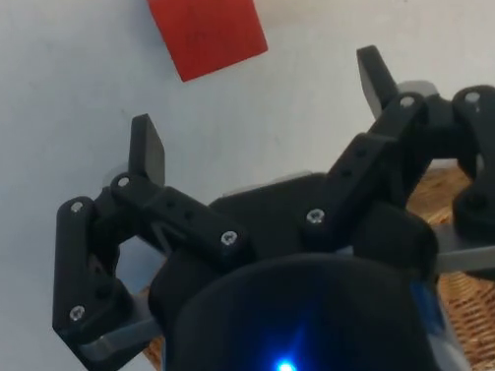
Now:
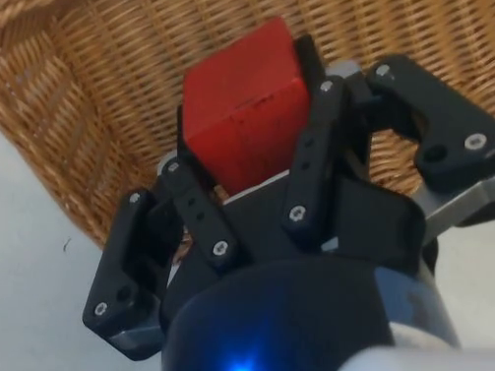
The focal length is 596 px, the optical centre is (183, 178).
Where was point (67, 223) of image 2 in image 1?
out of view
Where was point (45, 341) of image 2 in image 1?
out of view
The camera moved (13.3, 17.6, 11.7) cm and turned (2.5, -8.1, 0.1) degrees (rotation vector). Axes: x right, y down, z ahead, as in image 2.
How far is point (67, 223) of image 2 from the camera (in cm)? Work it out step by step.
Same point in image 1: out of view, so can't triangulate
Depth by eye: about 44.6 cm
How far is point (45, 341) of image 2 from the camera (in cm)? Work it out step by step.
Same point in image 1: out of view, so can't triangulate
Depth by eye: about 53.0 cm
